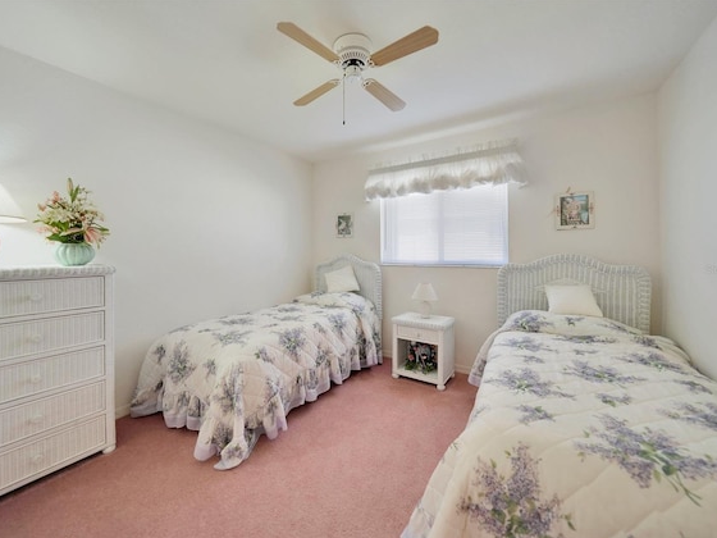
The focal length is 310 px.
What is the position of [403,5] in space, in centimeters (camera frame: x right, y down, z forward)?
(22, -133, 156)

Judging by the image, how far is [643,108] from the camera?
8.41 feet

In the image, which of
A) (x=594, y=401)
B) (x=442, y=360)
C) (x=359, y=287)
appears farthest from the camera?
(x=359, y=287)

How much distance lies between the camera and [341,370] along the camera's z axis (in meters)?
2.93

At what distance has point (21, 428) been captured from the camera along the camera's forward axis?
4.97ft

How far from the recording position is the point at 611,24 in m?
1.78

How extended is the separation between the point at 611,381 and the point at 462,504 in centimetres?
104

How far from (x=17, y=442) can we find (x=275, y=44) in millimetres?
2621

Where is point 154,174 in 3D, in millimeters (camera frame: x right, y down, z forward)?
(-1748, -802, 2499)

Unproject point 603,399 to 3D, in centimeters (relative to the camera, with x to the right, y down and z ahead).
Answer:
(104, 55, 137)

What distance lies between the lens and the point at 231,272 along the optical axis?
3.16m

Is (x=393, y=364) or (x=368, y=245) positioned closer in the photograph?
(x=393, y=364)

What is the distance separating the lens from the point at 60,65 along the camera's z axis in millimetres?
1950

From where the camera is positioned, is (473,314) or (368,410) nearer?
(368,410)

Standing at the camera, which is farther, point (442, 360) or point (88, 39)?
point (442, 360)

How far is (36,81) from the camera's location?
73.9 inches

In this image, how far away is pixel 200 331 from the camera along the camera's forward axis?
236 cm

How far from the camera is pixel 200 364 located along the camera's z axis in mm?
2065

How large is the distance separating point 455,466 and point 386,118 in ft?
8.98

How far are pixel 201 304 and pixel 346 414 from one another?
5.56ft

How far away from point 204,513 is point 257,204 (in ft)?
9.23

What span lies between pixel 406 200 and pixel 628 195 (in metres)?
1.93

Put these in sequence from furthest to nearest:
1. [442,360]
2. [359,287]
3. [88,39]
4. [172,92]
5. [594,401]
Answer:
[359,287] > [442,360] > [172,92] > [88,39] > [594,401]
